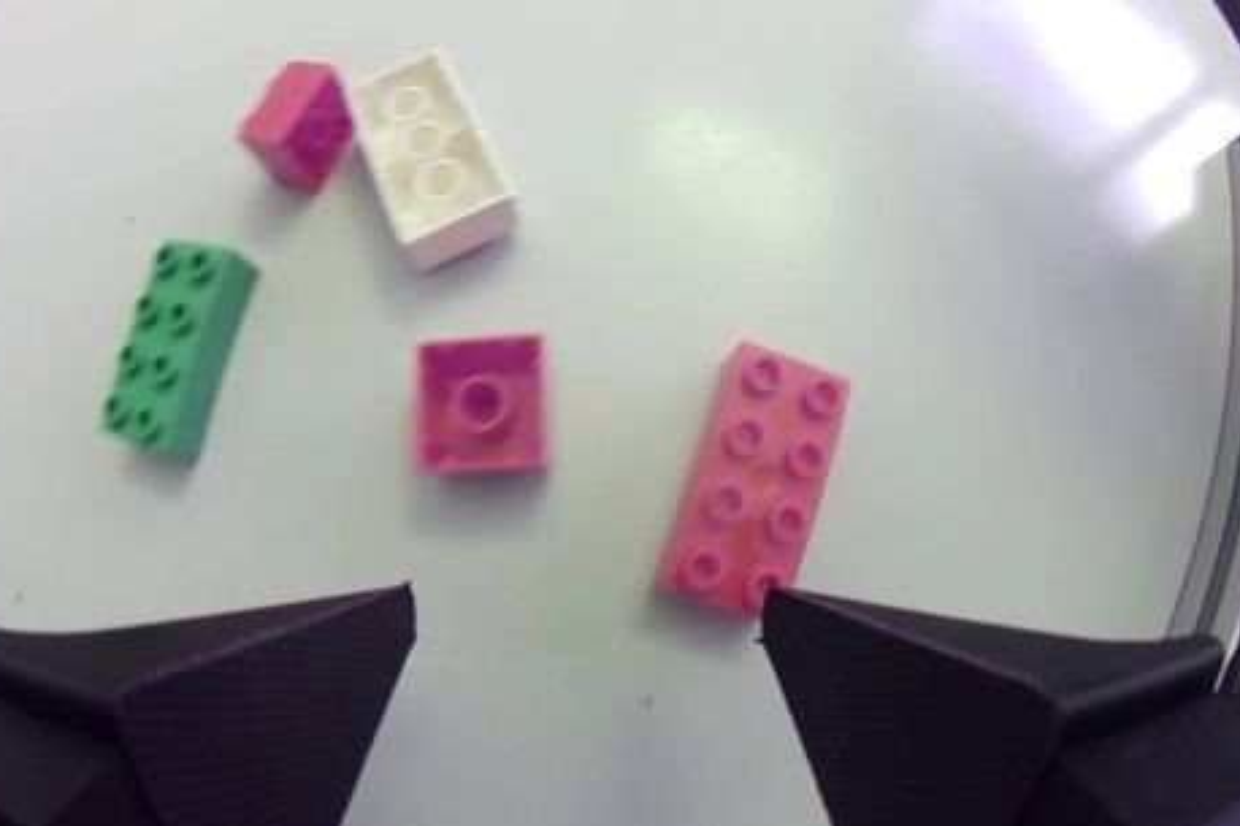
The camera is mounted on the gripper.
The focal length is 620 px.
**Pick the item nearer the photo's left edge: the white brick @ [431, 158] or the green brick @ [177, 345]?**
The green brick.

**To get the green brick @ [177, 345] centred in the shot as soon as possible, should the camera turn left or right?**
Left.

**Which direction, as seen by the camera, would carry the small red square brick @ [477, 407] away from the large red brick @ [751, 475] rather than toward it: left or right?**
Left.

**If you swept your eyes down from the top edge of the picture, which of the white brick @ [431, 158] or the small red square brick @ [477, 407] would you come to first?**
The white brick.

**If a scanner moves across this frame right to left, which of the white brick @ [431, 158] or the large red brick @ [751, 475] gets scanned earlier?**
The large red brick.

